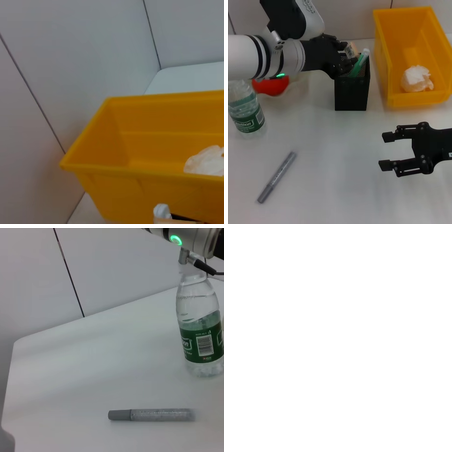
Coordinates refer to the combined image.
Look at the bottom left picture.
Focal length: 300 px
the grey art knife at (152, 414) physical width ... 0.015 metres
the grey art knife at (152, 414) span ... 0.114 metres
